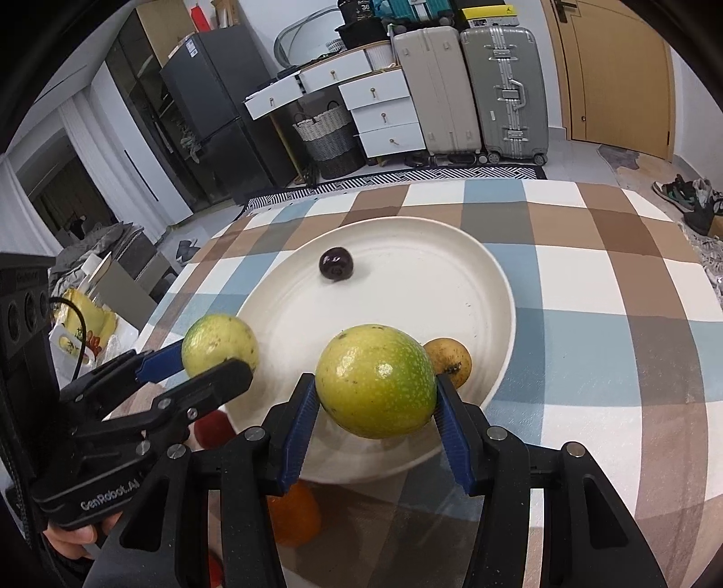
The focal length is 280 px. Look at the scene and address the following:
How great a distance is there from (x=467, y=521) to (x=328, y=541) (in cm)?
7.3

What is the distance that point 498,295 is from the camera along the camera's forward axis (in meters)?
0.148

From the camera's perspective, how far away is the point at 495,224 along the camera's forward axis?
215 millimetres

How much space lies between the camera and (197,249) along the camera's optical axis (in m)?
1.584

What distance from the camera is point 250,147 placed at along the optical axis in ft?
4.829

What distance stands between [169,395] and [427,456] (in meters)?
0.114

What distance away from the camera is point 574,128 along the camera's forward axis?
3.666 feet

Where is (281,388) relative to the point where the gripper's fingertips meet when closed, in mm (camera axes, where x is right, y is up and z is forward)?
(-65, -15, 48)

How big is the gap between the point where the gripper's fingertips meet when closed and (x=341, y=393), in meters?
0.037

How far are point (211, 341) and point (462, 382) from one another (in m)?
0.130

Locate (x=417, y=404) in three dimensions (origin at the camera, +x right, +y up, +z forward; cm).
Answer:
(1.6, -3.3, 9.7)

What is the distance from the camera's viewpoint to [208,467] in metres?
0.063

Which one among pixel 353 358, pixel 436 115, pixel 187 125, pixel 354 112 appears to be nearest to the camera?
pixel 353 358

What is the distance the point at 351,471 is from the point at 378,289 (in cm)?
12.9

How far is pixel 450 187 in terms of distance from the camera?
27.4cm

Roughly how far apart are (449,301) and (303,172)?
1.914 m

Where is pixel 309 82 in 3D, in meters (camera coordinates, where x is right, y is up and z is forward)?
(-0.346, 1.219, 1.057)

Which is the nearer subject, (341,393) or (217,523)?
(341,393)

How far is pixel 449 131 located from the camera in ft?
3.724

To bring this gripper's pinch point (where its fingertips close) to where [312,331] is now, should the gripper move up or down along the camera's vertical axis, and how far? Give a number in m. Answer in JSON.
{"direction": "up", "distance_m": 0.023}

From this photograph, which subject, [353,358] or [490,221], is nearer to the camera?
[353,358]

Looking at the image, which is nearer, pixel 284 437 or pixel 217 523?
pixel 284 437

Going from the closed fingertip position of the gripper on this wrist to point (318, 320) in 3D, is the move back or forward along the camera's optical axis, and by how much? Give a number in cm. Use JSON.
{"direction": "forward", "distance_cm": 7.7}

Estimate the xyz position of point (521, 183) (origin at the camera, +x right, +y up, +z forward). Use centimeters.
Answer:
(15.6, 13.8, 24.2)

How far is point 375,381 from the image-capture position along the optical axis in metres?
0.094

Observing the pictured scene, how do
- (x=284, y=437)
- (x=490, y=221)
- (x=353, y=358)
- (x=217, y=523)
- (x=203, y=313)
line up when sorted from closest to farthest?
1. (x=284, y=437)
2. (x=353, y=358)
3. (x=217, y=523)
4. (x=490, y=221)
5. (x=203, y=313)

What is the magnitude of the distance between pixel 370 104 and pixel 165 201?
100.45 inches
